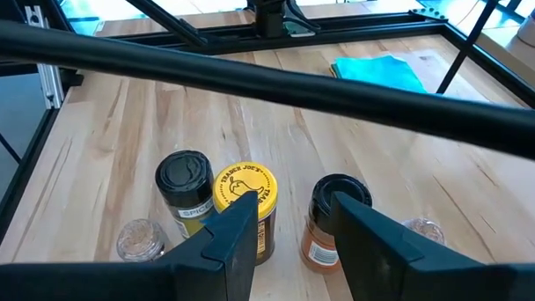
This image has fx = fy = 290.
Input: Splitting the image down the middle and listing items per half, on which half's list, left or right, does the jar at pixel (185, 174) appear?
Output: left
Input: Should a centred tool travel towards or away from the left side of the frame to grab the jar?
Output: towards
